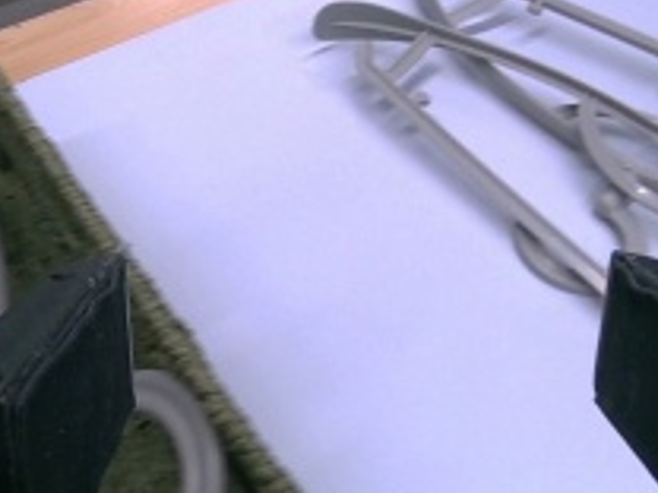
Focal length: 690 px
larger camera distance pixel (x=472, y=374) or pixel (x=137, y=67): Pixel (x=137, y=67)
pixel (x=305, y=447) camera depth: 28 cm
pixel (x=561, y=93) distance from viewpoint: 43 cm
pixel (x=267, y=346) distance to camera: 31 cm
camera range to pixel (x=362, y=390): 30 cm
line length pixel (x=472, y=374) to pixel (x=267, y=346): 9 cm
